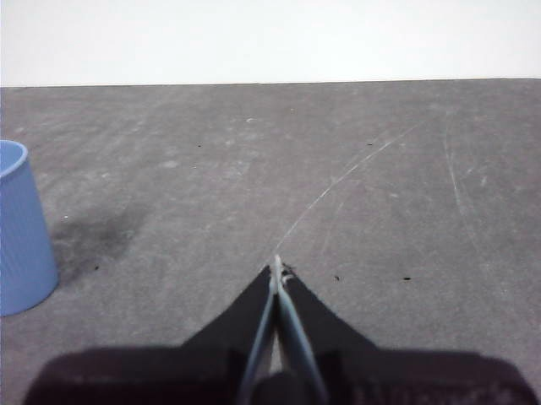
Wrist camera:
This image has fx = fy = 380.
Please say if the cup at x=21, y=229 is on the left or right of the tool.
left
Is the cup at x=21, y=229 still farther away than 50 mm along the line the tool tip is pointing?
yes
